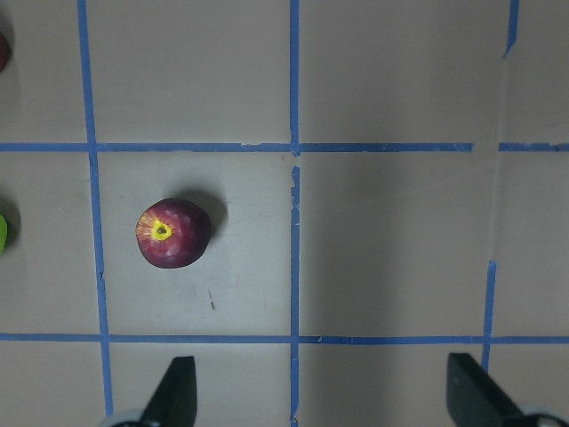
Give the end-effector-frame move to the red apple at pixel column 174, row 227, all three parts. A rough figure will do. Use a full sentence.
Answer: Getting the fingertips onto the red apple at pixel column 174, row 227 requires moving 13 cm left, 1 cm up and 27 cm forward.
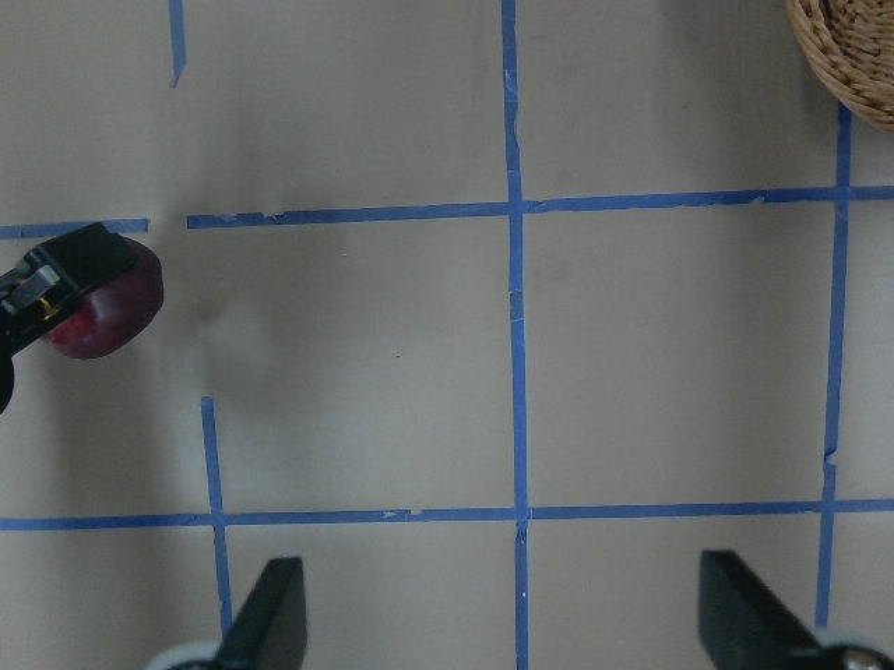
Give the end-effector-frame move to the red apple, all three parts. A rough figure will do. Use a full sentence.
Answer: Getting the fingertips onto the red apple requires moving 22 cm left, 4 cm up and 24 cm forward.
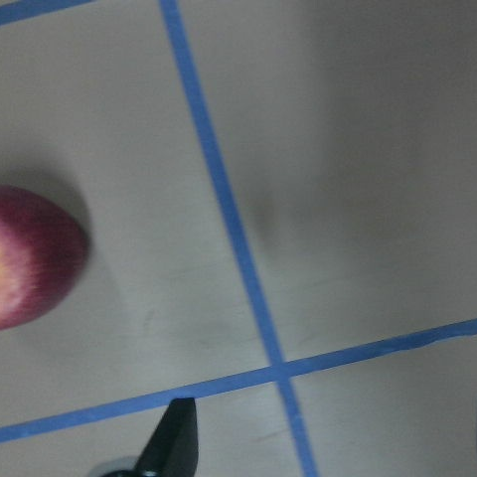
Give the end-effector-frame move to the apple, all three parts. A rough figure will do. Use a full sentence.
Answer: Getting the fingertips onto the apple requires moving 14 cm left, 5 cm up and 7 cm forward.
